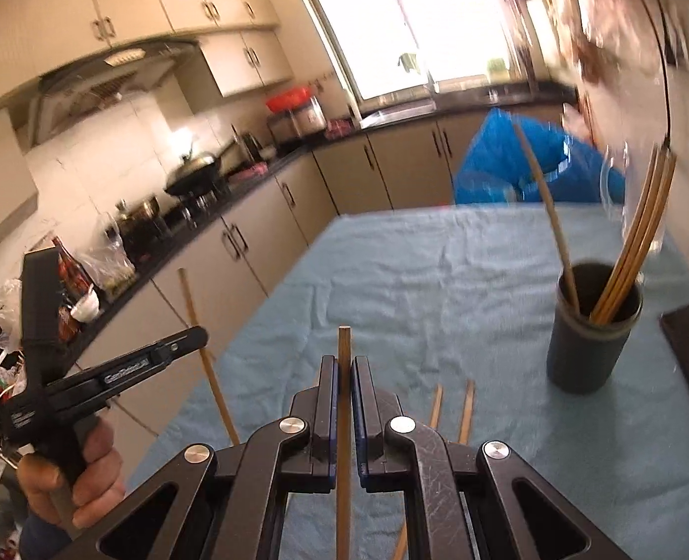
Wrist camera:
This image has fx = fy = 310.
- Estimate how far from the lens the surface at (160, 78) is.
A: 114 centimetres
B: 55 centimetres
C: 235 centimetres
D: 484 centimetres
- A: 114 centimetres
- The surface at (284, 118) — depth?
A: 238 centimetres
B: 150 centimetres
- B: 150 centimetres
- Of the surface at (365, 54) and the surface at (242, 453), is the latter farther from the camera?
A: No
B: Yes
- A: No
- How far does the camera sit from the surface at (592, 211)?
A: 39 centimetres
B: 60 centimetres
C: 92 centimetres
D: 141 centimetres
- A: 39 centimetres
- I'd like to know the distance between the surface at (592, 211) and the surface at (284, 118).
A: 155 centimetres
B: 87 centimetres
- A: 155 centimetres
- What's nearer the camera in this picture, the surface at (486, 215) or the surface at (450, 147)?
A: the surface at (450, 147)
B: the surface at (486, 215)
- B: the surface at (486, 215)
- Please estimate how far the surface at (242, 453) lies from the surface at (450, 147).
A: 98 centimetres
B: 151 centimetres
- B: 151 centimetres
